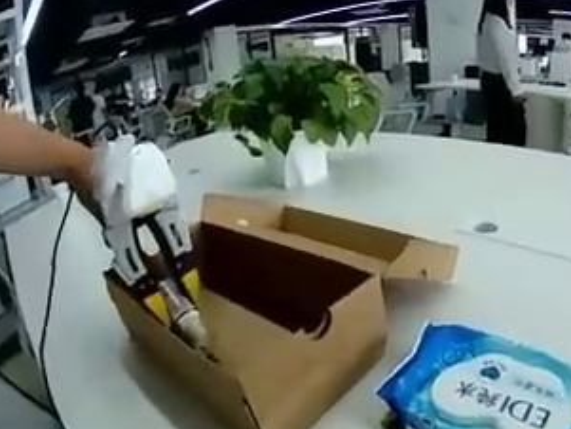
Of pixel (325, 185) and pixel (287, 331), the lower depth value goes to pixel (287, 331).
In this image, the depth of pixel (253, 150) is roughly 98.3 cm.
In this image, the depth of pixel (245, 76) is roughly 77.5 cm.
